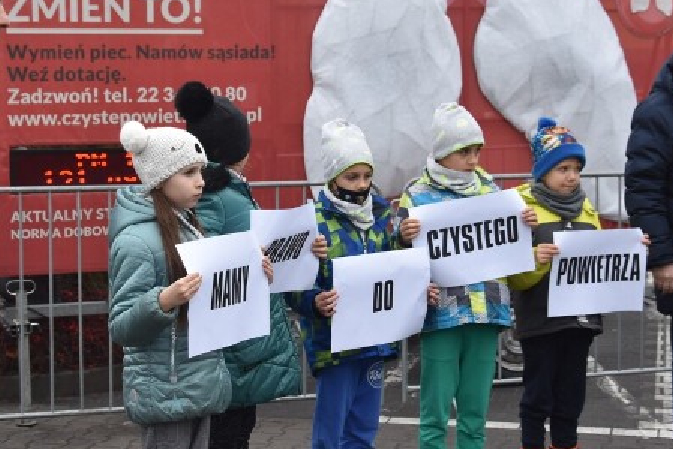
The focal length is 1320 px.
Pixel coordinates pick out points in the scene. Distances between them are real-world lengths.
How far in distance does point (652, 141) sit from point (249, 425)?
2.30m

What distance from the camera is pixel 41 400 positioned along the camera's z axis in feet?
26.5

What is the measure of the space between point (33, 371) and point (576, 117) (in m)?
4.06

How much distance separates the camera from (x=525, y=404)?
231 inches

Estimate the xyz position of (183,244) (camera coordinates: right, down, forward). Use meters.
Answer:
(-0.51, 0.07, 4.37)

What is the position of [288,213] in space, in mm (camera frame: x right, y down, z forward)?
(-181, -43, 4978)

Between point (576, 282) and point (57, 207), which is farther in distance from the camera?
point (57, 207)

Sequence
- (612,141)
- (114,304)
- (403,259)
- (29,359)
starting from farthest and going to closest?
(612,141) → (29,359) → (403,259) → (114,304)

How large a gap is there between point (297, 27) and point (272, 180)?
1.00m

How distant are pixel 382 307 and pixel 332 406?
46 cm

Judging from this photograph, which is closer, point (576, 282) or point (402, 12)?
point (576, 282)

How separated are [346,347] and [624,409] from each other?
121 inches

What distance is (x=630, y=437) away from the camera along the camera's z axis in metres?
7.11

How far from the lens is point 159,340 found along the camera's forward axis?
14.7 feet

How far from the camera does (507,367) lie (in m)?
8.61

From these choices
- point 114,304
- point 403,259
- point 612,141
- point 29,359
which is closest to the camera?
point 114,304

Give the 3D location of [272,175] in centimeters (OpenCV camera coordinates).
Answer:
(-42, -32, 851)

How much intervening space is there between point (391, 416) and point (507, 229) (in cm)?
230

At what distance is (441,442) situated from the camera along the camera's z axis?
18.4ft

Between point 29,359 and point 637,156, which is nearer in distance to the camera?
point 637,156

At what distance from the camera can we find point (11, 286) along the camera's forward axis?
7727 mm

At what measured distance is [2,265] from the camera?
301 inches

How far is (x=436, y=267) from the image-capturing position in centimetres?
550
